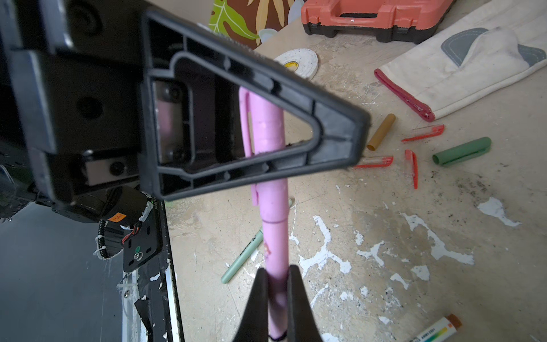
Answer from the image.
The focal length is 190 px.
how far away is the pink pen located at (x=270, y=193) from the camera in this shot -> Estimated at 8.5 centimeters.
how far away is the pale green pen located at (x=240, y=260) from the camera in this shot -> Estimated at 26.0 centimeters.
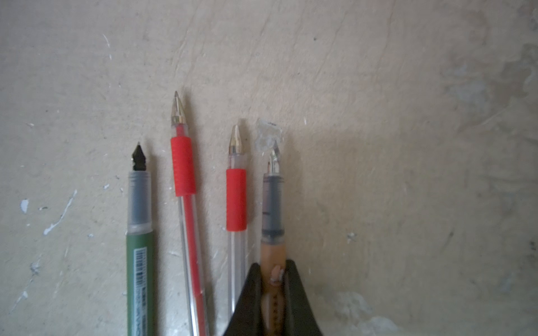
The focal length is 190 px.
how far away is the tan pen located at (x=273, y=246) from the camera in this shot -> Estimated at 8.5 centimeters.
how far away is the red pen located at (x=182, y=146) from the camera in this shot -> Estimated at 10.0 centimeters.
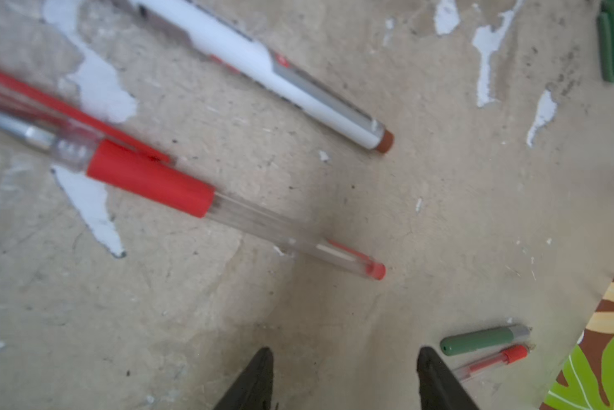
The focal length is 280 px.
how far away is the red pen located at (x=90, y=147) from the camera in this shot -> Estimated at 6.9 centimeters.
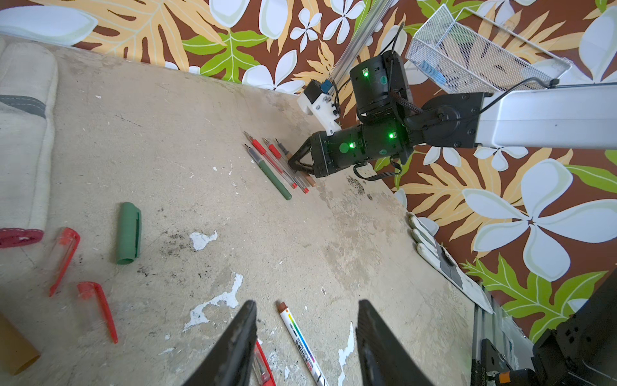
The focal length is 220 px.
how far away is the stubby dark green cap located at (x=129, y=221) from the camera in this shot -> Estimated at 20.7 centimeters.
